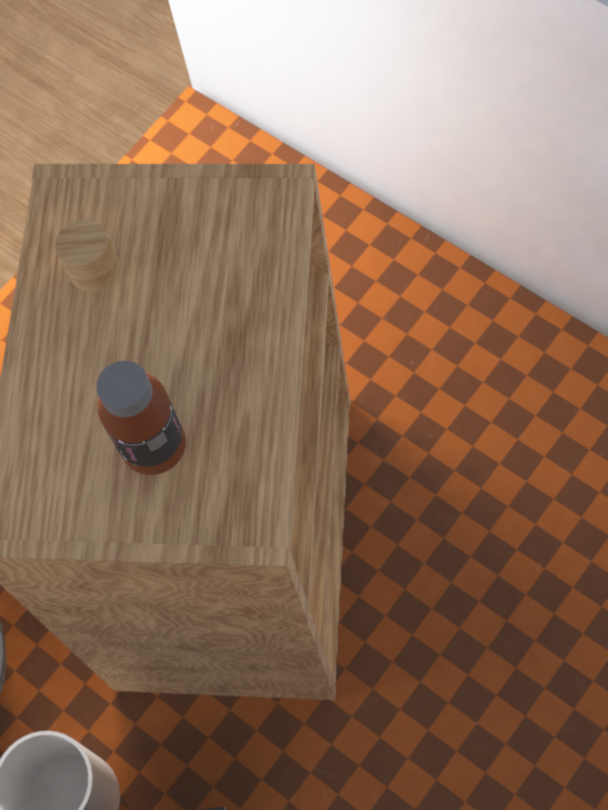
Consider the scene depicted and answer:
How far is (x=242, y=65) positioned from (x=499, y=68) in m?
0.373

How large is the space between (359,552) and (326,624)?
0.251ft

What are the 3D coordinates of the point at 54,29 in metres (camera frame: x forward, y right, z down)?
(2.388, -0.441, -0.663)

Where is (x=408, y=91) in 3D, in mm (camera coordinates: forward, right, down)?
(1208, 93, -280)

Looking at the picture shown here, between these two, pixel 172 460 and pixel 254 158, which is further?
pixel 254 158

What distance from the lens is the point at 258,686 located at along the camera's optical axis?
45.43 inches

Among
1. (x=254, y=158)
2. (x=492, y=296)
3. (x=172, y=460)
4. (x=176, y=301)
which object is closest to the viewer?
(x=172, y=460)

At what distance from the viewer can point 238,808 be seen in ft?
3.806

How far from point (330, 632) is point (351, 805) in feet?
0.489

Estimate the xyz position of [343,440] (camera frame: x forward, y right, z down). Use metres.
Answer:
(1.275, 0.037, 0.034)

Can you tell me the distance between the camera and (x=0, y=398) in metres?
0.882

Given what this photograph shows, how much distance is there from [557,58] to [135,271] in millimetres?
371

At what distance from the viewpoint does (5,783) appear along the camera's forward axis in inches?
43.62

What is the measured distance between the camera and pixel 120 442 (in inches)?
31.69

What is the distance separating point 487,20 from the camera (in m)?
1.047

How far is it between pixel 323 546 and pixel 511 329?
345mm

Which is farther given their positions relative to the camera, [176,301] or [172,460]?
[176,301]

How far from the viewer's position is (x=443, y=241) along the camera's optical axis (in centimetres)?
136.3

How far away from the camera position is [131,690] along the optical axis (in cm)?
120.7

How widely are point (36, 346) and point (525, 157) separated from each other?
49.1 cm

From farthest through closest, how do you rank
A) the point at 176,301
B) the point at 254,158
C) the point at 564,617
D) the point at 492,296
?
the point at 254,158
the point at 492,296
the point at 564,617
the point at 176,301

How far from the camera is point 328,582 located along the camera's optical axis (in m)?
1.221
